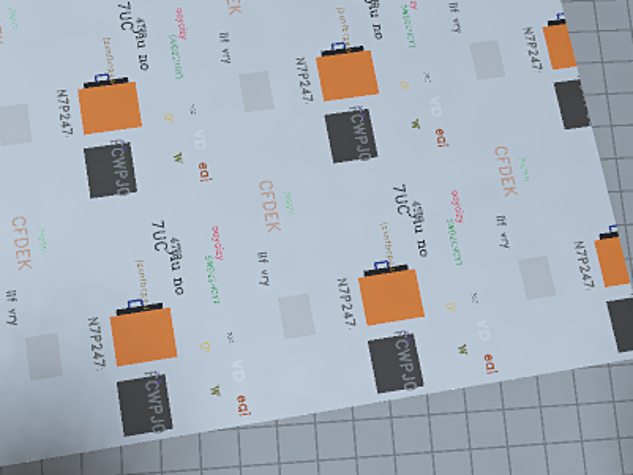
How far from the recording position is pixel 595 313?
0.600m

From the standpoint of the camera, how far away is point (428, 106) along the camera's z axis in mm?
629

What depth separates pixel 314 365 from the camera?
58.9cm

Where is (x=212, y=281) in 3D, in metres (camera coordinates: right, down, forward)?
(-0.042, 0.018, 0.600)

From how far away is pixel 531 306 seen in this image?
1.969 ft

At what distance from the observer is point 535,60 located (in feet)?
2.093

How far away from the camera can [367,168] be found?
0.619 meters

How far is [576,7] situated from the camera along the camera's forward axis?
0.648 metres

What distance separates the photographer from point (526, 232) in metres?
0.611

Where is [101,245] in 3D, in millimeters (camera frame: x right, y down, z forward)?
(-86, 3, 604)

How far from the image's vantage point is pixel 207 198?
61.2 cm
